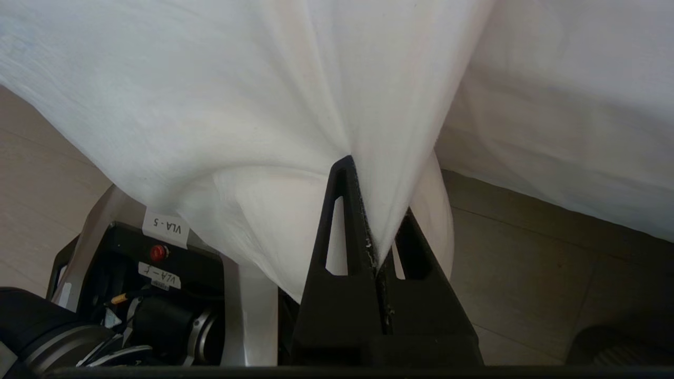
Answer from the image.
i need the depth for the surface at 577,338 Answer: 53.9cm
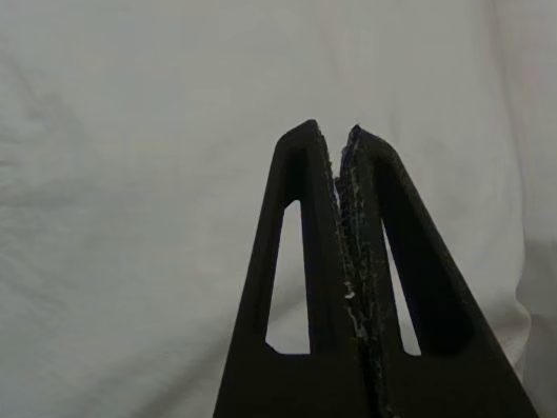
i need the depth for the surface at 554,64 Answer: 51.6cm
